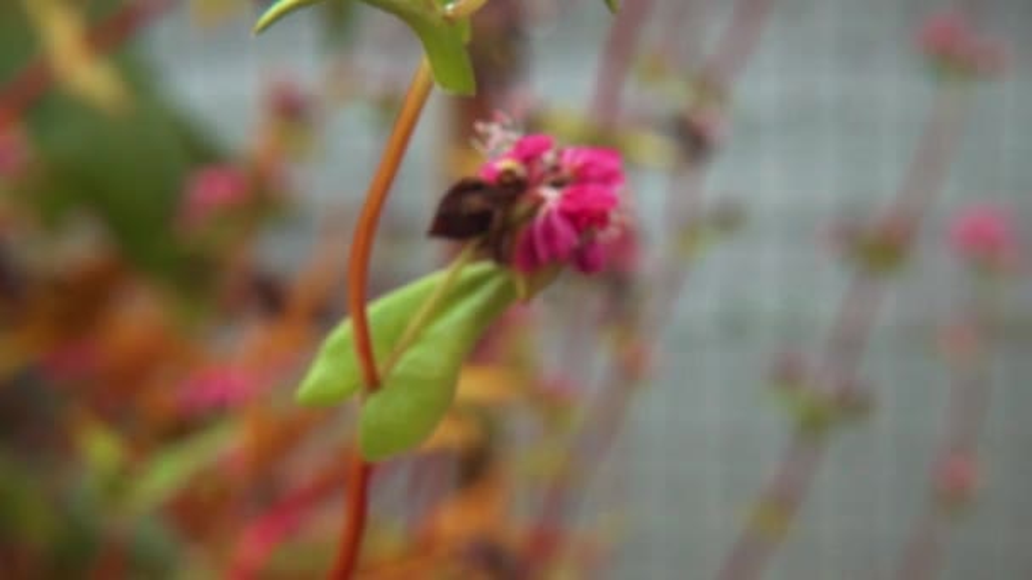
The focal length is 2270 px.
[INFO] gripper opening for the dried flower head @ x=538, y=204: 1.2 cm
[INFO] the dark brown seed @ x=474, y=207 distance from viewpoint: 15.1 cm
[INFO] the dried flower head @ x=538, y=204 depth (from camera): 14.9 cm
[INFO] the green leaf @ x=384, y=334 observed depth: 16.4 cm
